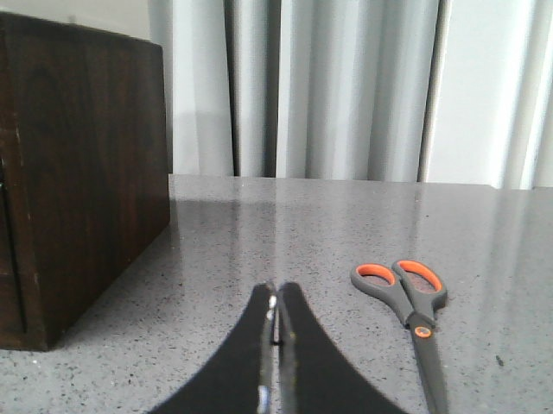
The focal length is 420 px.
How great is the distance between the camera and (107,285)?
0.359 meters

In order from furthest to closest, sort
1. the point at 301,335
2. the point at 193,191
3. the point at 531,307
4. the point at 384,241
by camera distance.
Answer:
the point at 193,191, the point at 384,241, the point at 531,307, the point at 301,335

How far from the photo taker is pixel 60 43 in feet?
0.900

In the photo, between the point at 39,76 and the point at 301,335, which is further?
the point at 39,76

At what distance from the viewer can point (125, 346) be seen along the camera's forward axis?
0.940ft

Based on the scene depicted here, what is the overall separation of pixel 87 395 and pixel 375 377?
170 millimetres

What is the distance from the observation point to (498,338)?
1.006 feet

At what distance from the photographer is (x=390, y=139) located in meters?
0.746

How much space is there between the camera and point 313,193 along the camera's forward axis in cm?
66.6

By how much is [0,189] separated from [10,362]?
0.111 metres

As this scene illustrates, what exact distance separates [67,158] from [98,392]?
151 mm

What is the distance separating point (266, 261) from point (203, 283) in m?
0.073

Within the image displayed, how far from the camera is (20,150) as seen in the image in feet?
0.803

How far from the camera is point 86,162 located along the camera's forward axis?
314 millimetres

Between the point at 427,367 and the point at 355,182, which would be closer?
the point at 427,367

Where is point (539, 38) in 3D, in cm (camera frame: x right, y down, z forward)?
(39.4, -24.2, 64.6)

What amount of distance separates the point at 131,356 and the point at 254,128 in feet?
1.682

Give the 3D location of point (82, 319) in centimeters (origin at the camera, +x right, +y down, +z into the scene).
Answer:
(-14.6, 9.0, 31.5)

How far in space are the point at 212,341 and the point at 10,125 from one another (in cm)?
18.3

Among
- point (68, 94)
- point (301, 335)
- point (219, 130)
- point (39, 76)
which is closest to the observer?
point (301, 335)

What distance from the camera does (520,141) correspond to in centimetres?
69.9

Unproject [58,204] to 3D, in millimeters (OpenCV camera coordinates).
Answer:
(-147, 5, 283)

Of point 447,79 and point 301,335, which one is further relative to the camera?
point 447,79
